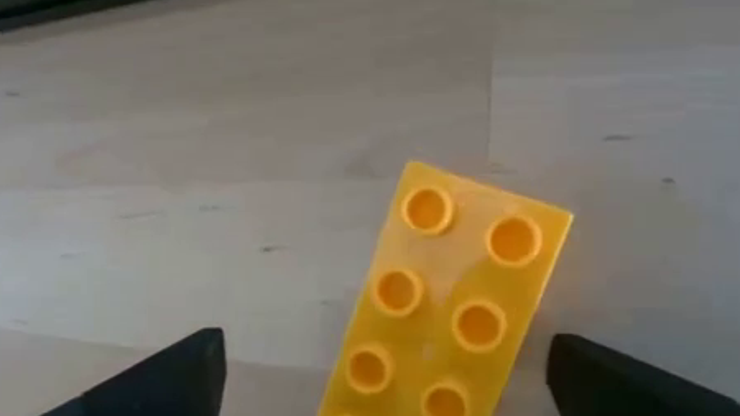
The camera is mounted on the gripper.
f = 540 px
The yellow eight-stud brick near 451,360 is to the right of the end effector, true? (Y/N) Y
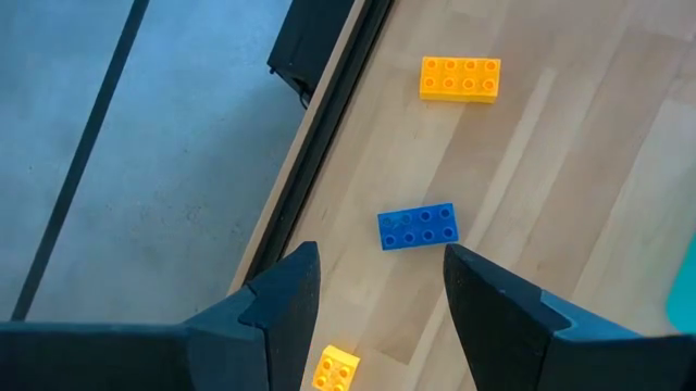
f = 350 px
The blue block near 419,226 is to the right of the end effector, true? (Y/N) Y
